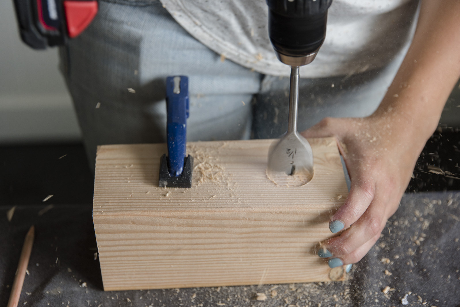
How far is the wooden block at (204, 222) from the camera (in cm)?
85.5
